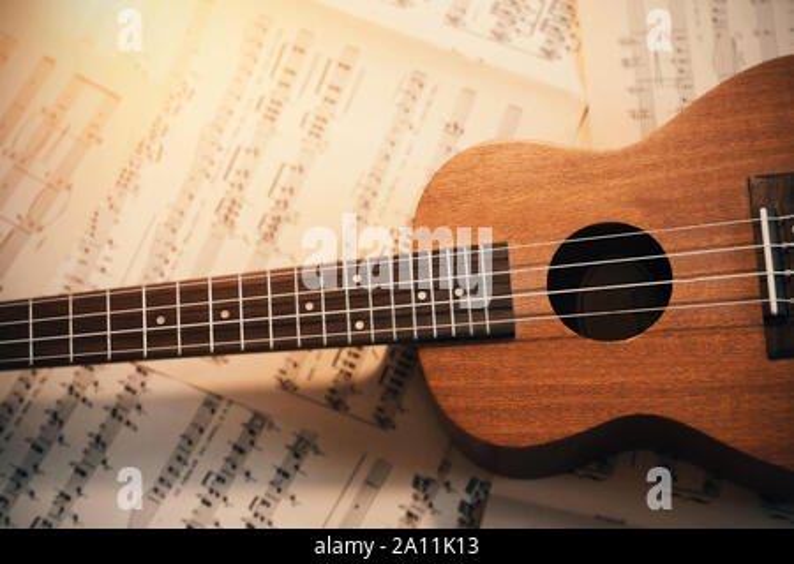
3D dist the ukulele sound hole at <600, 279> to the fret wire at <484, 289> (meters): 0.071
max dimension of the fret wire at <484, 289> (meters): 0.042
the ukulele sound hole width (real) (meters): 0.058
